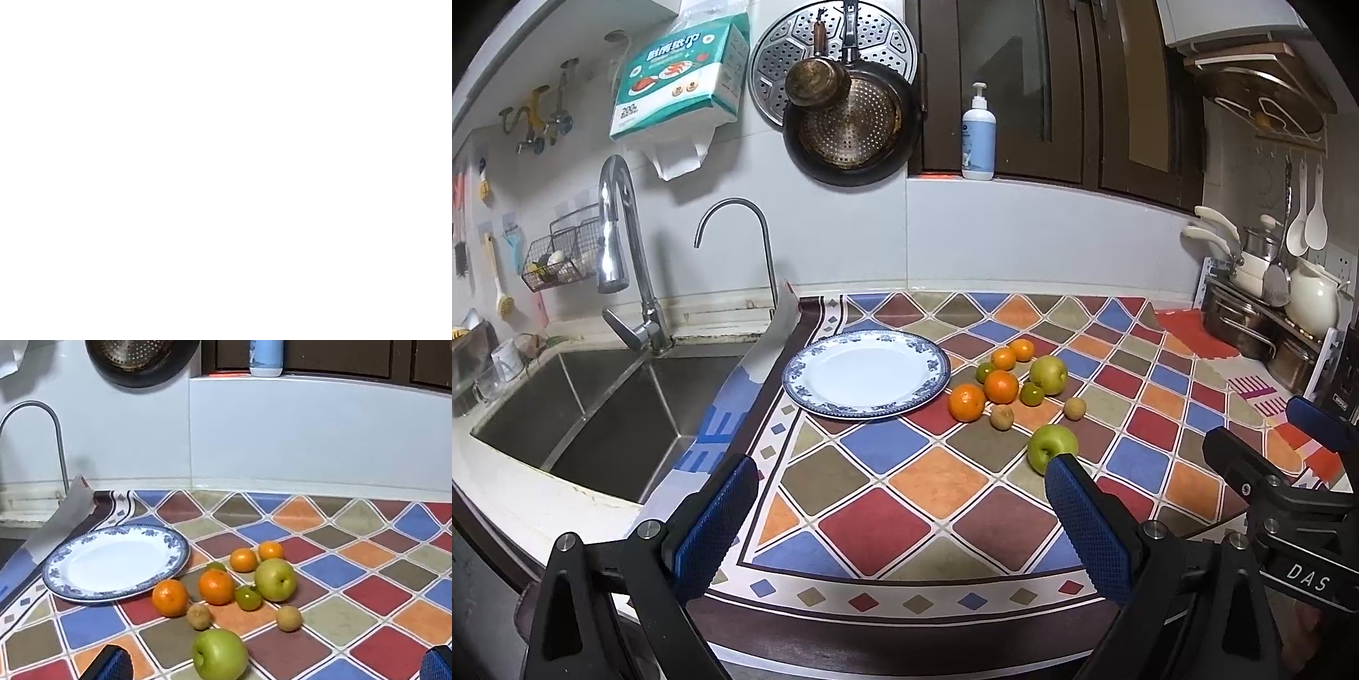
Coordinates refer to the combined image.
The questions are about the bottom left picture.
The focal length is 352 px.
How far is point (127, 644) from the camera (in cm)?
32.6
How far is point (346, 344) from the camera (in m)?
0.582
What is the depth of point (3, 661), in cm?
27.3
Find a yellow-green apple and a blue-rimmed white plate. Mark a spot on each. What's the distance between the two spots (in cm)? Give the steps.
Yellow-green apple: at (275, 580), depth ≈ 38.6 cm
Blue-rimmed white plate: at (61, 581), depth ≈ 40.2 cm
Offset in the image plane ≈ 28.4 cm
Depth offset = 40.2 - 38.6 = 1.6 cm
Distance = √(offset in the image plane² + depth offset²) = √(28.4² + 1.6²) = 28.4 cm
